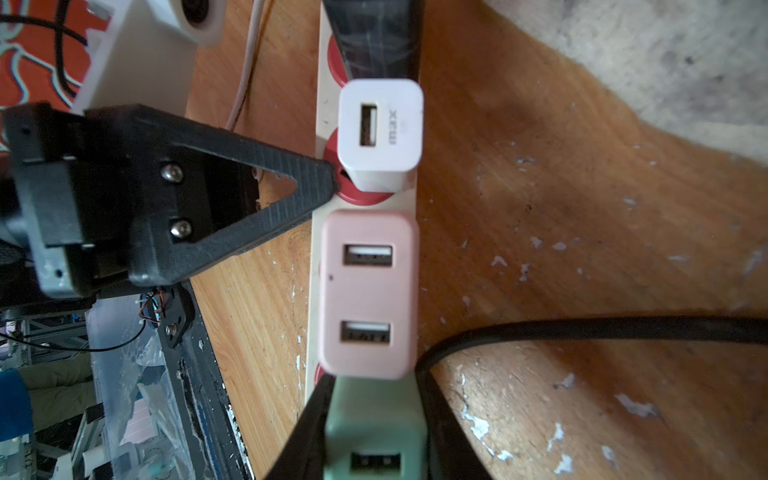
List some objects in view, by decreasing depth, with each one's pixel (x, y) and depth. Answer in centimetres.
white cable: [253, 37], 23.1 cm
white usb charger: [380, 130], 6.9 cm
pink usb charger: [368, 273], 6.7 cm
green usb charger: [375, 429], 6.5 cm

